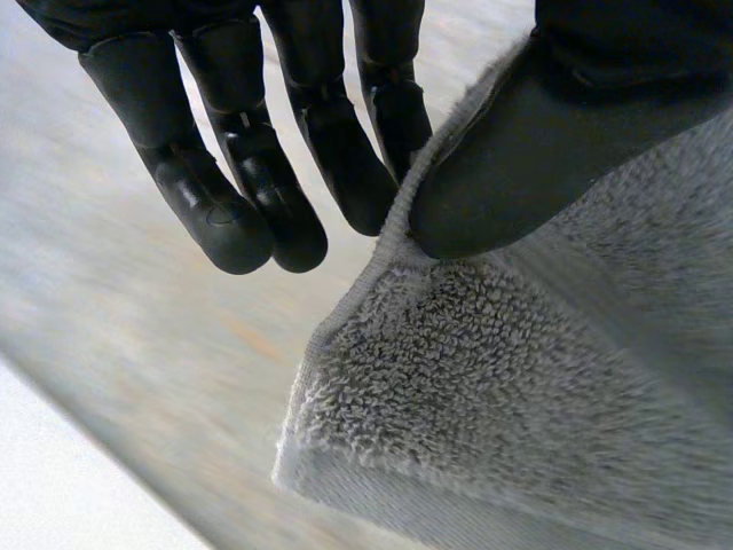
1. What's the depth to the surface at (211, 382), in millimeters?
565 mm.
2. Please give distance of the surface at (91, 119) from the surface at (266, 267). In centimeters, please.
37 cm.
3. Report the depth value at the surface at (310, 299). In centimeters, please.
57 cm.
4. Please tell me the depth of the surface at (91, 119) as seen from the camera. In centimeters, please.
67 cm.
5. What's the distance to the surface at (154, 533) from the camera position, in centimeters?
53 cm.
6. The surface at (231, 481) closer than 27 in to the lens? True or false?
True.
